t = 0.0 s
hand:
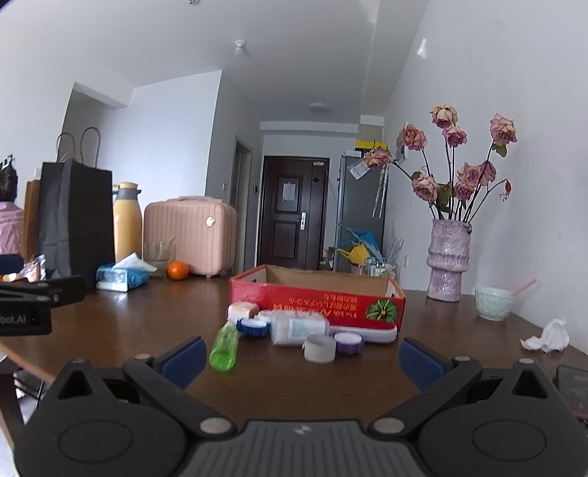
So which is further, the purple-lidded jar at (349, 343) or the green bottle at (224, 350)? the purple-lidded jar
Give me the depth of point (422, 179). 0.683 m
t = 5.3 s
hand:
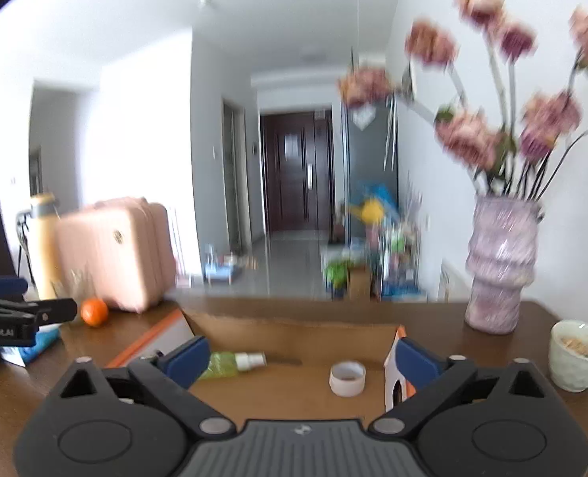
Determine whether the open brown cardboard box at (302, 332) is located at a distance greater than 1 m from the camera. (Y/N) N
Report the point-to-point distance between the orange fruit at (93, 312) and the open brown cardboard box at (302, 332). 0.452 m
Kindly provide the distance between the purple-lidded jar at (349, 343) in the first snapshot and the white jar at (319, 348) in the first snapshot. 0.050 m
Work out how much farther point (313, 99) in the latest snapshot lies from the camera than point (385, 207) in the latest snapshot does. 2.063 m
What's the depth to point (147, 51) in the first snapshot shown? 2.425 m
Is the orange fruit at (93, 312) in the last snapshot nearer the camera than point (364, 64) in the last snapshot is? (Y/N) Y
